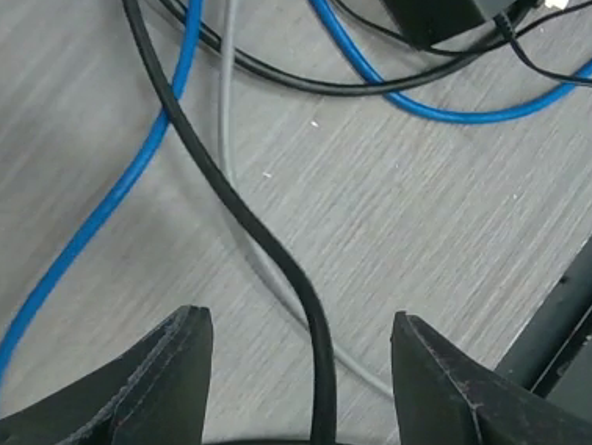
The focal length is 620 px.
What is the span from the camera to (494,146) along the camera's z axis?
13.37 inches

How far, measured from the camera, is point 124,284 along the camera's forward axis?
28.6cm

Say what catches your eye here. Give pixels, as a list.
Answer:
- black cable (323, 361)

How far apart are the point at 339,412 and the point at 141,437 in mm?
249

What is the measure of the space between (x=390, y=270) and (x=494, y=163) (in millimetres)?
85

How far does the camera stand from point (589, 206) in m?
0.363

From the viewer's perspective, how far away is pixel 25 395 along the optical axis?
276mm

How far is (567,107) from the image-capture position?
1.158 feet

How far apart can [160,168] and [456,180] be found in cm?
15.7

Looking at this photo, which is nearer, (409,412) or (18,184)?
(409,412)

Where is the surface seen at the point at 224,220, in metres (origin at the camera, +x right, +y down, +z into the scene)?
(-0.034, -0.001, 0.298)

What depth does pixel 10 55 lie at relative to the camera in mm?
266

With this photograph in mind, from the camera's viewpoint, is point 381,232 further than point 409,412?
Yes

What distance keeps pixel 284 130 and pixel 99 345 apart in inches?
5.27

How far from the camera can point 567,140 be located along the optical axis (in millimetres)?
354

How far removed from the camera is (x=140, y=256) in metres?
0.287

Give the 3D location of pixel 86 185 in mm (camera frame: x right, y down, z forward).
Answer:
(-93, -16, 278)

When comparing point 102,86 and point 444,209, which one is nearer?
point 102,86
